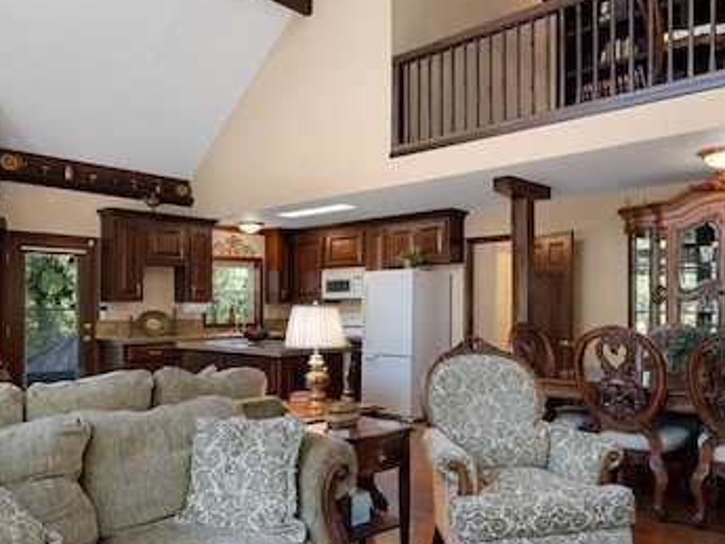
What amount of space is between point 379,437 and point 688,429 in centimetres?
233

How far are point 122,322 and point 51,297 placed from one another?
80 centimetres

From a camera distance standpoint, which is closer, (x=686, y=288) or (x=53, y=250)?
(x=686, y=288)

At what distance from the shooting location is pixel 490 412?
3010mm

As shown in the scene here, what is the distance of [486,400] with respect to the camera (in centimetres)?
302

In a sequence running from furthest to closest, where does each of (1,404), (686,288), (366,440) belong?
(686,288) → (366,440) → (1,404)

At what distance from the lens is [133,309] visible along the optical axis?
23.0 ft

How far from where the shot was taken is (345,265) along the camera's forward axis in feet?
23.7

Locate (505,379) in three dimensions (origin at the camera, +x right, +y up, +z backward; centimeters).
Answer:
(73, -55, -307)

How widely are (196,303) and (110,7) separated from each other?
3.41 metres

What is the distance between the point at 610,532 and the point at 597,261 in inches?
140

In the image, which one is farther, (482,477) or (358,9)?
(358,9)

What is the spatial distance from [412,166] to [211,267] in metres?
3.50

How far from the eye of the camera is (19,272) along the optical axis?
605 centimetres

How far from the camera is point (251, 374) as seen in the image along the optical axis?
288 cm

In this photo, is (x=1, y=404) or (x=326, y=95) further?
(x=326, y=95)

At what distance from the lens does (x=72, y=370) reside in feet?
21.1

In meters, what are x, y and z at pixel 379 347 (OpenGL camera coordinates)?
(0.18, -0.82, -6.46)

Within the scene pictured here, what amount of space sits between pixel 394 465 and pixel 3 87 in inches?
197

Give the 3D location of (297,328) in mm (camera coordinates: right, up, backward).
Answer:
(-324, -288, -3010)

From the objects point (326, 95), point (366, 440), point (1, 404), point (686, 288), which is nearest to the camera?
point (1, 404)

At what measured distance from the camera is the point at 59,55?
18.0ft

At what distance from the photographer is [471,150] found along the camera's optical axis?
4.50 meters
